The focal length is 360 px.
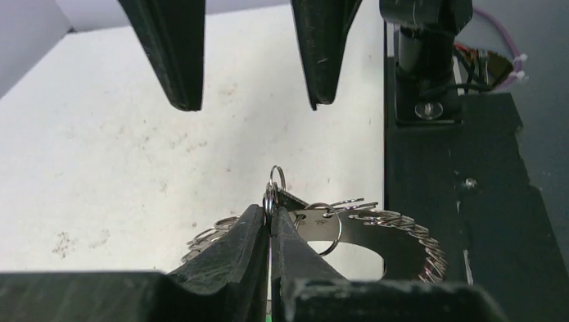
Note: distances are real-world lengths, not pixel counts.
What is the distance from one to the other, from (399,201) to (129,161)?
13.48 inches

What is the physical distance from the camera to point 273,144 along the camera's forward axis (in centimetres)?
43.2

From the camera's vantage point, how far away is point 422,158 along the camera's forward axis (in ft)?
1.220

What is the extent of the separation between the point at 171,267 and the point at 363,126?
0.263m

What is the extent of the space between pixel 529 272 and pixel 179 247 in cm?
31.3

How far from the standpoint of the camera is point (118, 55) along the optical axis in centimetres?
68.7

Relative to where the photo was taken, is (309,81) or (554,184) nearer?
(309,81)

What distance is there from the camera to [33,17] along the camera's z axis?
77.5 cm

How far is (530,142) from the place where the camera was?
0.358m

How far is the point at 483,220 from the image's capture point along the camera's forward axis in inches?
12.31

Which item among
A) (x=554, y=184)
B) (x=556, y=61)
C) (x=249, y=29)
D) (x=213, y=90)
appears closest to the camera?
(x=554, y=184)

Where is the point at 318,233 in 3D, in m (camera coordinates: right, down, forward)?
(0.015, 0.033, 0.163)

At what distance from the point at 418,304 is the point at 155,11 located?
11.7 cm

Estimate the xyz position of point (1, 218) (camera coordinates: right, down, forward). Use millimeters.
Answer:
(-365, 74, 446)

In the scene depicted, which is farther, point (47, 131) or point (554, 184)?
point (47, 131)

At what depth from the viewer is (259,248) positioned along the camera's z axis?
0.108 metres

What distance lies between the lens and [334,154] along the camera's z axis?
1.320 ft

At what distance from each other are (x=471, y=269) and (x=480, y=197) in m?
0.076

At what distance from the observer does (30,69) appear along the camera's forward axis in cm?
77.0

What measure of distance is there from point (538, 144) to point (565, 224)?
9.3 cm

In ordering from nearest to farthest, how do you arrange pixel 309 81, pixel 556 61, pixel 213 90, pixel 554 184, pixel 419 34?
pixel 309 81, pixel 554 184, pixel 419 34, pixel 556 61, pixel 213 90

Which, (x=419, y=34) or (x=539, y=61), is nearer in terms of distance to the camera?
(x=419, y=34)

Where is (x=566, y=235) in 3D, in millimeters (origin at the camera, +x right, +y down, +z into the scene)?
(234, 62, 290)
